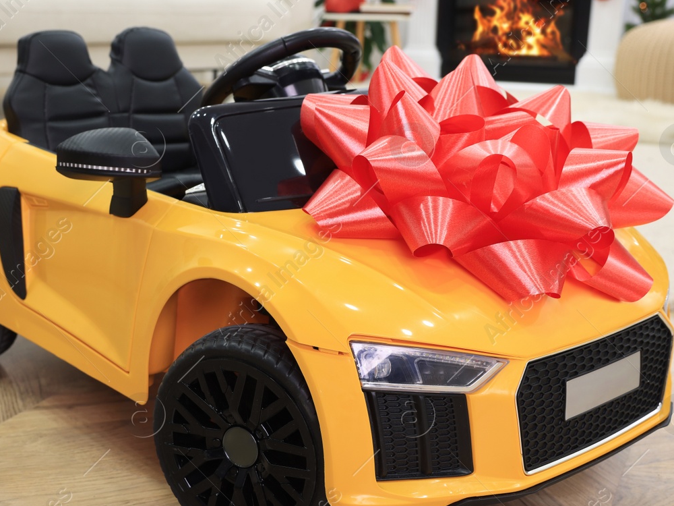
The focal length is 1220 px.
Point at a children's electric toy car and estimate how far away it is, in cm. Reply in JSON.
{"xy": [261, 298], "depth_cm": 117.7}
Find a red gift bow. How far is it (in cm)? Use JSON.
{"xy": [482, 179], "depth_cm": 115.2}
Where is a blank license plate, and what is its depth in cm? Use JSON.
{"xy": [602, 384], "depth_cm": 121.0}
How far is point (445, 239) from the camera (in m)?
1.156
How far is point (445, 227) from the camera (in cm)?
115.7
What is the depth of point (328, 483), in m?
1.162
